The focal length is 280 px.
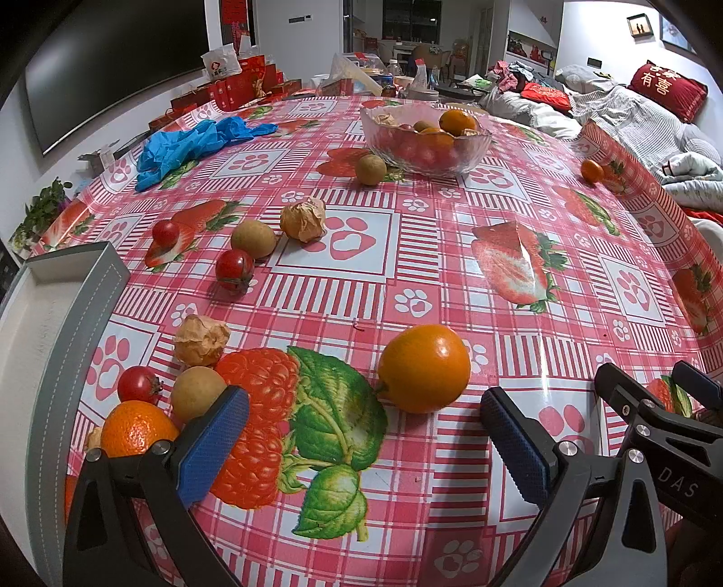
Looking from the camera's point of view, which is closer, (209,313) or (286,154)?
(209,313)

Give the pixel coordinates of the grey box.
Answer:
(68, 325)

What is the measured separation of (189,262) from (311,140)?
0.723ft

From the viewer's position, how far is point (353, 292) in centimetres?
14.9

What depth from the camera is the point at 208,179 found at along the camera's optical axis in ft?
0.791

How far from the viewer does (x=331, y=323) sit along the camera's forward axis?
0.138 m

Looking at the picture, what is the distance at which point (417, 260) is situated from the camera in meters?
0.164

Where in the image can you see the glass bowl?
(427, 136)

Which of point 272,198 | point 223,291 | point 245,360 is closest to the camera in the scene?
point 245,360

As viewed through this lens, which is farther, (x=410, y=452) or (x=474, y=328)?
(x=474, y=328)

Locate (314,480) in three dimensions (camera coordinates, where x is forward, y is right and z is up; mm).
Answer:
(94, -19, -68)

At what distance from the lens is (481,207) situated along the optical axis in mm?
204

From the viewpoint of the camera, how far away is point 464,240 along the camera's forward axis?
0.177 m

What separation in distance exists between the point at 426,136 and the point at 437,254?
106 millimetres

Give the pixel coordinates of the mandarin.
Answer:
(136, 429)

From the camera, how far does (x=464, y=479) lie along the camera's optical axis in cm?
9.3

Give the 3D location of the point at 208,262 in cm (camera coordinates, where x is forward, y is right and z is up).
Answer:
(16.5, -10.4, 3.1)

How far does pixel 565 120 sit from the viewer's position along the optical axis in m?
1.017

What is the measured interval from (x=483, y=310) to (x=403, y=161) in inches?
6.07

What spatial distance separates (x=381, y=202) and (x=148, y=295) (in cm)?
18.4
